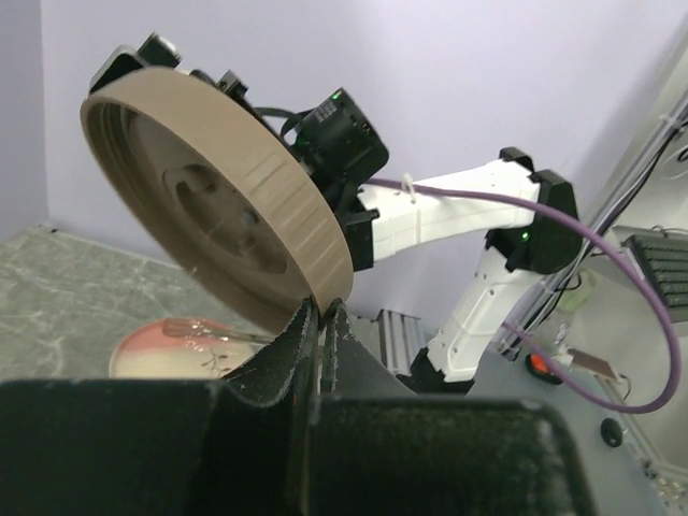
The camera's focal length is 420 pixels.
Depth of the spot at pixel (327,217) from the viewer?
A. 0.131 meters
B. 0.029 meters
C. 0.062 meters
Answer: A
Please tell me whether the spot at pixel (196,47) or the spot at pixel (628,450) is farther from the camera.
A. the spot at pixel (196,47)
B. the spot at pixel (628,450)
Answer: B
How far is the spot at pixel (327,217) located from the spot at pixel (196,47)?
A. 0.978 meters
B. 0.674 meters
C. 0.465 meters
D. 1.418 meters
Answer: B
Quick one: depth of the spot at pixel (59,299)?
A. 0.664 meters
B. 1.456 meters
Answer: A
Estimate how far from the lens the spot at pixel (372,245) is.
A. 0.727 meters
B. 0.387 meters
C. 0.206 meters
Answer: B
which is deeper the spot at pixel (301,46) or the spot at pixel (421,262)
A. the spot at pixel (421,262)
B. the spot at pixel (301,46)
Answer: A
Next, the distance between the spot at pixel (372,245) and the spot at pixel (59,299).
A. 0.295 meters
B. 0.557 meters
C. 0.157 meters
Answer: B
